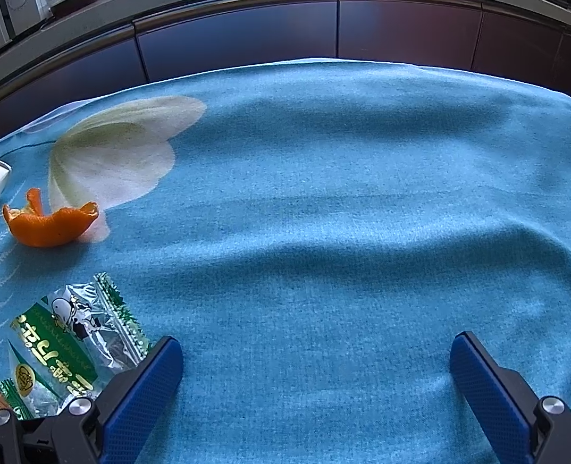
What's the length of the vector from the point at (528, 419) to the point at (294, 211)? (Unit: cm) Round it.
Estimated: 13 cm.

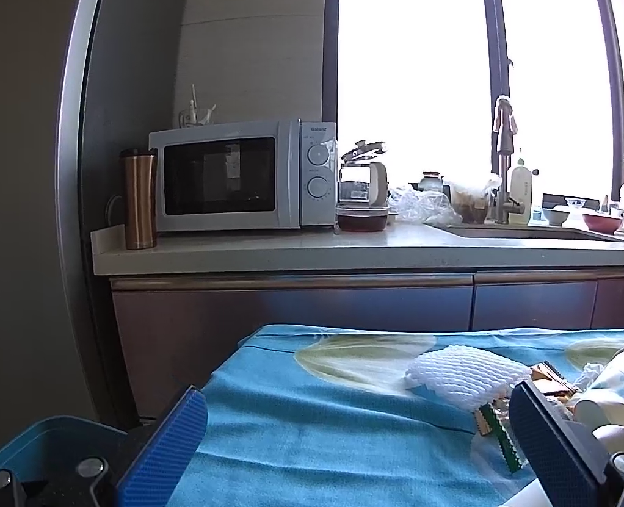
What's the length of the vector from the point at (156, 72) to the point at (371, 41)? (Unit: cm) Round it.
Estimated: 78 cm.

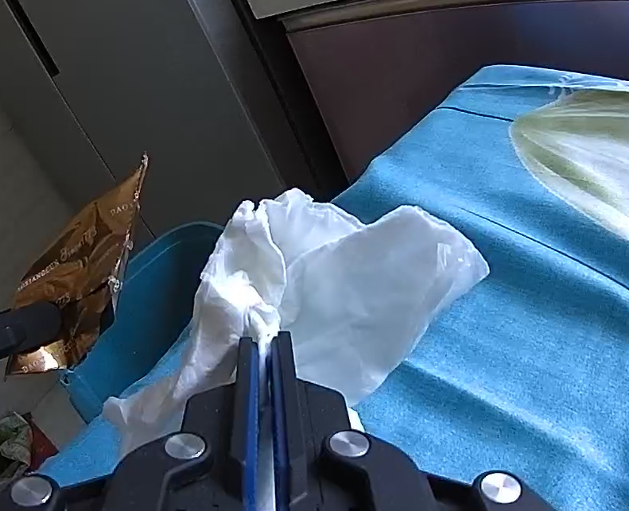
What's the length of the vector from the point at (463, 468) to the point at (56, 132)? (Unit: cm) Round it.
Estimated: 119 cm.

